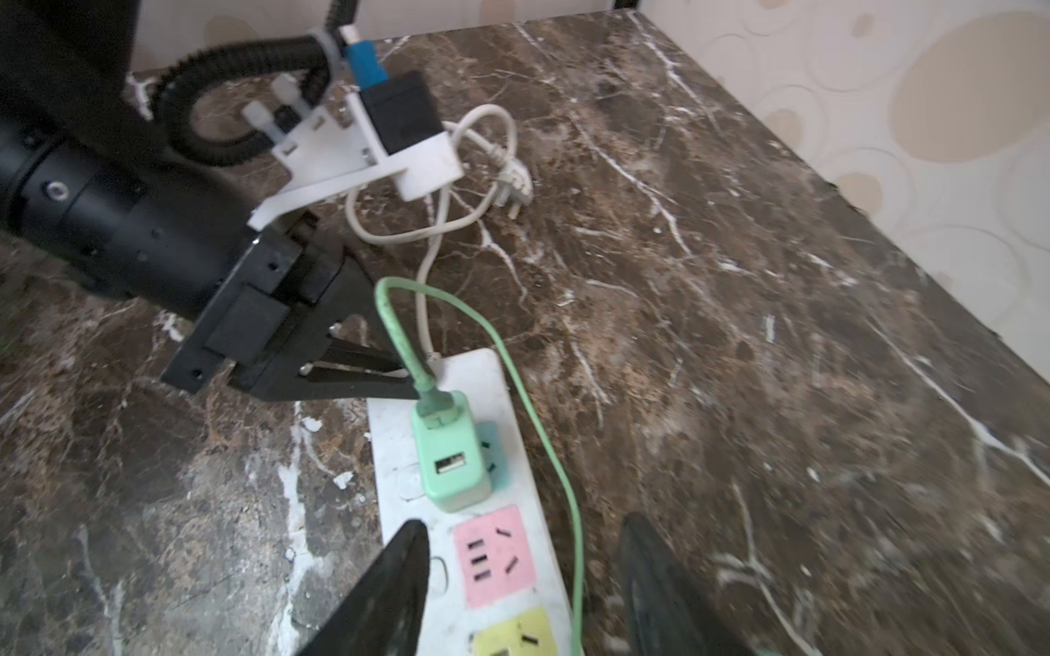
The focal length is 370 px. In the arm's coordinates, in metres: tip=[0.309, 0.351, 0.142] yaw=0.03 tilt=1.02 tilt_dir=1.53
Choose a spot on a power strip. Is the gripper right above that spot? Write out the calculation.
Power strip: at (497, 586)
Going straight down, the gripper lands at: (502, 551)
Error right in the image: about -0.001 m
Error up in the image: about -0.014 m
Image right, in the arm's axes = (cos(yaw), sin(yaw)) = (cos(0.03), sin(0.03)) = (1.000, 0.030)
Image up, in the arm's axes = (-sin(yaw), cos(yaw)) = (-0.030, 1.000)
Move = error right * image right + error up * image up = -0.001 * (1.000, 0.030) + (-0.014) * (-0.030, 1.000) = (-0.001, -0.014) m
Goal = tip + move = (0.309, 0.351) + (-0.001, -0.014) = (0.308, 0.337) m
Distance to move = sqrt((-0.001)^2 + (-0.014)^2) = 0.014 m
Lined up (within 0.02 m)? 0.014 < 0.02, so yes
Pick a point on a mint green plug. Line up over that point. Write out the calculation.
Mint green plug: at (454, 474)
Going straight down, the gripper lands at: (502, 551)
Error right in the image: about -0.023 m
Error up in the image: about 0.023 m
Image right, in the arm's axes = (cos(yaw), sin(yaw)) = (cos(0.03), sin(0.03)) = (1.000, 0.030)
Image up, in the arm's axes = (-sin(yaw), cos(yaw)) = (-0.030, 1.000)
Move = error right * image right + error up * image up = -0.023 * (1.000, 0.030) + 0.023 * (-0.030, 1.000) = (-0.024, 0.022) m
Goal = tip + move = (0.309, 0.351) + (-0.024, 0.022) = (0.285, 0.373) m
Distance to move = sqrt((-0.024)^2 + 0.022^2) = 0.033 m
Lined up to begin with (within 0.02 m)? 0.033 >= 0.02, so no
